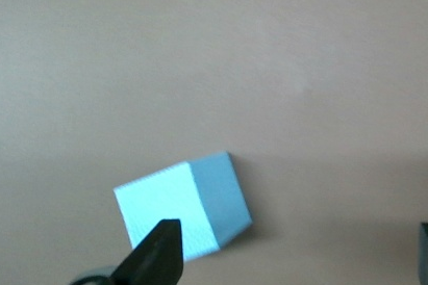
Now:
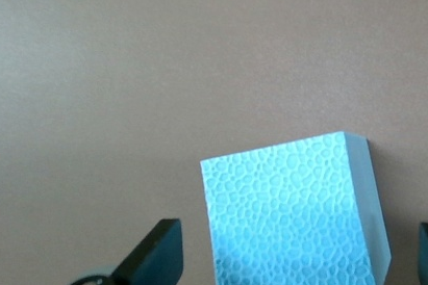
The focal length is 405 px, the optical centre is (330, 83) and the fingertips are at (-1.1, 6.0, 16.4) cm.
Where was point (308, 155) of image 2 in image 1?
[173, 178]
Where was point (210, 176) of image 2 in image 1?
[122, 198]
